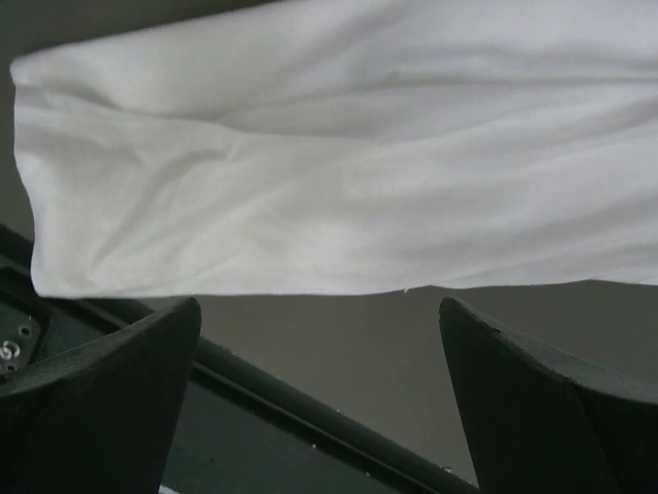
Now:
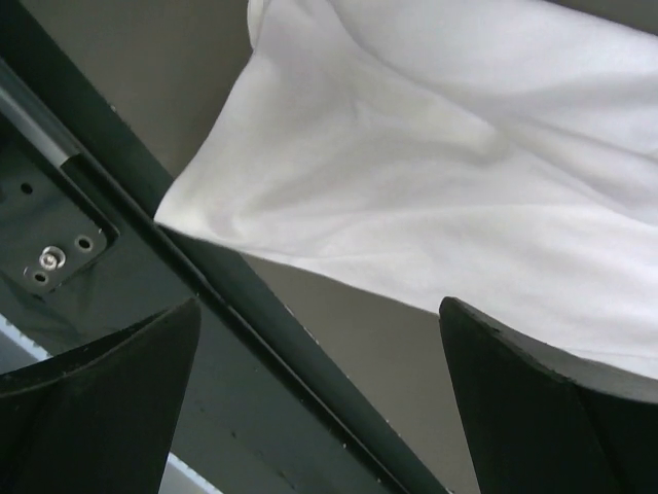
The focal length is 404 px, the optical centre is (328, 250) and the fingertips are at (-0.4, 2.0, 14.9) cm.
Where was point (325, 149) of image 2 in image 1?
[130, 195]
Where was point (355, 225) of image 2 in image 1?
[190, 244]
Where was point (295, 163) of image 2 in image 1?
[110, 215]
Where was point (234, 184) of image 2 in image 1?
[70, 247]
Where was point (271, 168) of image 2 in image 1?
[92, 226]
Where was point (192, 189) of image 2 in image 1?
[41, 262]
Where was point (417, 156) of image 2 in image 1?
[185, 171]
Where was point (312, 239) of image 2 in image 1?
[159, 267]
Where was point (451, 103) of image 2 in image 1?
[191, 121]
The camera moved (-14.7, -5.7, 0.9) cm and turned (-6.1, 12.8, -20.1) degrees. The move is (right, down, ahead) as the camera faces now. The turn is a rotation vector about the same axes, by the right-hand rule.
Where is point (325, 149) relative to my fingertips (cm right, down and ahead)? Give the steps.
Same point in image 1: (130, 195)
Lens distortion: small
Without the rotation = (130, 195) rotated by (6.1, -12.8, 20.1) degrees = (42, 45)
Parallax in x = 42 - 325 = -283 px
Pixels from centre = 42 - 328 = -286 px
Depth = (focal length · move right - pixels from centre · move ahead) / parallax = (404 · (-14.7) - (-286) · 0.9) / (-283) = (-5938.8 - (-257.4)) / (-283) = -5681.4 / (-283) = 20.1 cm
Right of the camera = (x - centre x) · depth / focal length = (325 - 328) · 20.1 / 404 = -0.1 cm
Down from the camera = (y - centre y) · depth / focal length = (149 - 250) · 20.1 / 404 = -5.0 cm
Offset = (right, down, depth) - fingertips = (-0.1, -5.0, 20.1) - (-0.4, 2.0, 14.9) = (0.3, -7.0, 5.2) cm
Between the fingers? no
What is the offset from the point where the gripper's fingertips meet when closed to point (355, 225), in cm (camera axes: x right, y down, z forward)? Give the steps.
Same point in image 1: (190, 244)
Lens distortion: small
Without the rotation = (190, 244) rotated by (6.1, -12.8, 20.1) degrees = (98, 128)
Parallax in x = 98 - 355 = -257 px
Pixels from centre = 98 - 328 = -230 px
Depth = (focal length · move right - pixels from centre · move ahead) / parallax = (404 · (-14.7) - (-230) · 0.9) / (-257) = (-5938.8 - (-207)) / (-257) = -5731.8 / (-257) = 22.3 cm
Right of the camera = (x - centre x) · depth / focal length = (355 - 328) · 22.3 / 404 = 1.5 cm
Down from the camera = (y - centre y) · depth / focal length = (225 - 250) · 22.3 / 404 = -1.4 cm
Offset = (right, down, depth) - fingertips = (1.5, -1.4, 22.3) - (-0.4, 2.0, 14.9) = (1.9, -3.4, 7.4) cm
Between the fingers? no
